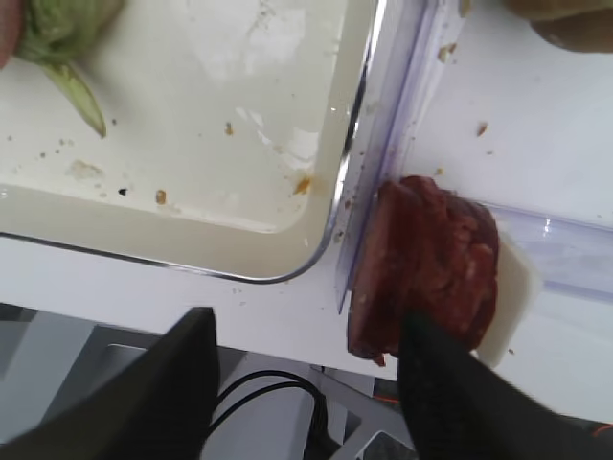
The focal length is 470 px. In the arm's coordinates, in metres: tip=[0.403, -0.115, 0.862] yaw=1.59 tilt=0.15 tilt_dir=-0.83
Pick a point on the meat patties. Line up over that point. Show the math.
Meat patties: pixel (425, 274)
Where the gripper would land: (327, 222)
Offset right in the picture ≈ 0.032 m
Offset up in the picture ≈ 0.003 m
Picture right, in the arm's axes = (cos(yaw), sin(yaw)) = (cos(1.59), sin(1.59)) = (-0.019, 1.000)
Picture up, in the arm's axes = (-sin(yaw), cos(yaw)) = (-1.000, -0.019)
Move = offset right · picture right + offset up · picture up = 0.032 · (-0.019, 1.000) + 0.003 · (-1.000, -0.019) = (-0.004, 0.032) m
Goal = tip + move = (0.403, -0.115) + (-0.004, 0.032) = (0.399, -0.083) m
Distance to move = √((-0.004)² + 0.032²) = 0.032 m
Lined up already (within 0.02 m)? 0.032 ≥ 0.02, so no
